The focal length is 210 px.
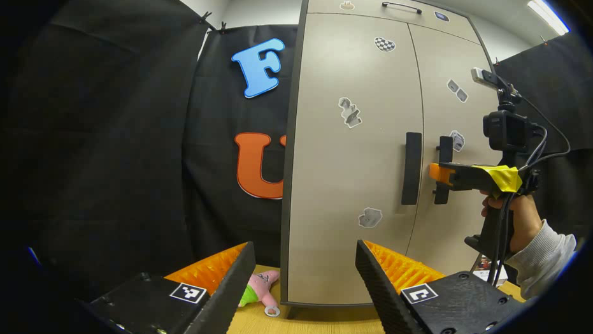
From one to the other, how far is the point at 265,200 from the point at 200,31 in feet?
3.09

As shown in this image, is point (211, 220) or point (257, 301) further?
point (211, 220)

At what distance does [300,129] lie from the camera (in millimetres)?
349

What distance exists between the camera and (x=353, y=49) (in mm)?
328

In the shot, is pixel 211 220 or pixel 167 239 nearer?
pixel 167 239

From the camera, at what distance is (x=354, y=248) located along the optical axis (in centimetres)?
34.8

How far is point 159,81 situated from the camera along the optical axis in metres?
0.57

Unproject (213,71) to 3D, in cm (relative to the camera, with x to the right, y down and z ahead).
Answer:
(-39.6, -49.7, 79.6)

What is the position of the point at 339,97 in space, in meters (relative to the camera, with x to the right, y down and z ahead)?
(0.076, -0.141, 0.337)

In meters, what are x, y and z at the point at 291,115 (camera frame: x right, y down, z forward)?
(-0.010, -0.102, 0.348)

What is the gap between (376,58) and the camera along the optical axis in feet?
1.06

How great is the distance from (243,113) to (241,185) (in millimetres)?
339

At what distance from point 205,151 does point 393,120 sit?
728 mm

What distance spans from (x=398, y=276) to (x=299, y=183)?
0.28m

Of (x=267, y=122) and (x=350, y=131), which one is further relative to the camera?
(x=267, y=122)

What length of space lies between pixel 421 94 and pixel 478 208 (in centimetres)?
31.1

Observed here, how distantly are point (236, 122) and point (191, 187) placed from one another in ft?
1.24

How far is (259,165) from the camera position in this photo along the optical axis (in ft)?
2.62

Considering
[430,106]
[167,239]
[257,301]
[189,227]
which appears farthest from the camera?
[189,227]

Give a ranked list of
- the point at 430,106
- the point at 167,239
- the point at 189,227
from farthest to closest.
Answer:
the point at 189,227 → the point at 167,239 → the point at 430,106

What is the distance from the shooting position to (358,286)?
0.35 m

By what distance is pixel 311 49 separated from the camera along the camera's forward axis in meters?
0.34

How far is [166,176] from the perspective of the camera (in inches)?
26.11
